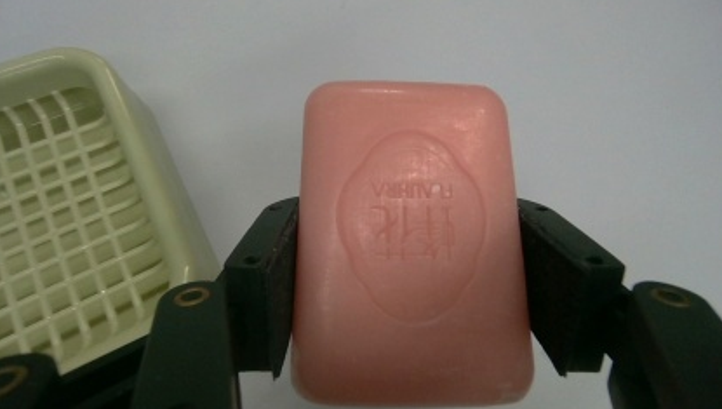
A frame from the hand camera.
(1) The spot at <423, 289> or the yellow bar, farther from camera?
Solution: Not visible.
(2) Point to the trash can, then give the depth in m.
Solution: Not in the image.
